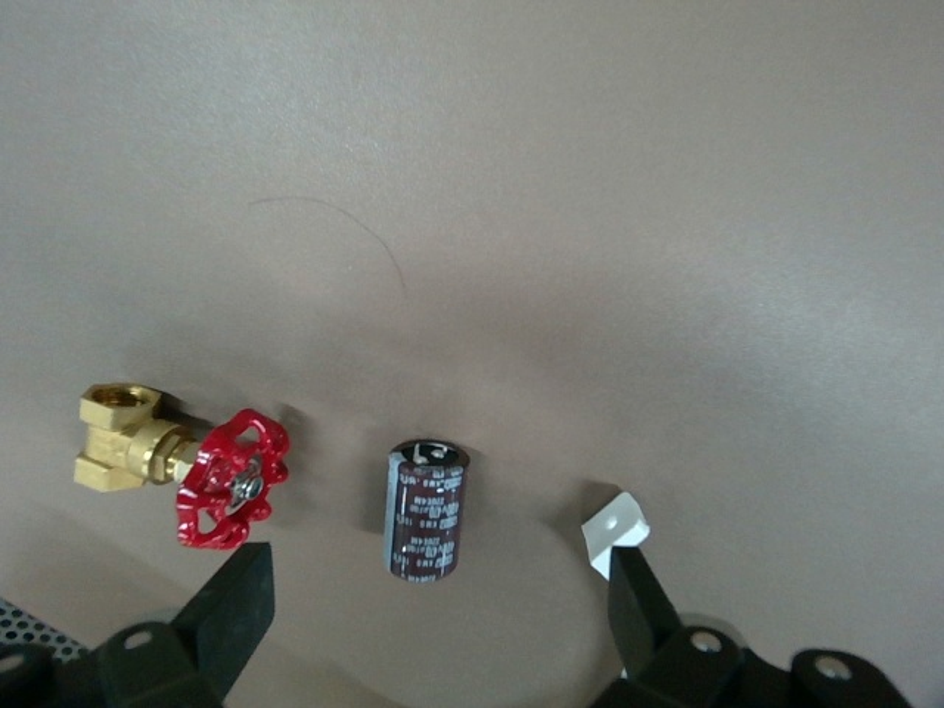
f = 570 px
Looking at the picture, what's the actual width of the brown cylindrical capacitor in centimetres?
about 2.7 cm
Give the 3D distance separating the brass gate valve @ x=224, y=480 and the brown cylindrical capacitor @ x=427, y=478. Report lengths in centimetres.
about 6.7 cm
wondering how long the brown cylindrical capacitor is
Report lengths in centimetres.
about 5.3 cm
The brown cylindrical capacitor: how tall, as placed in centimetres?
about 2.9 cm
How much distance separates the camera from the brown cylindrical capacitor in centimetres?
about 20.3 cm
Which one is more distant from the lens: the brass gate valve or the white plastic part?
the white plastic part
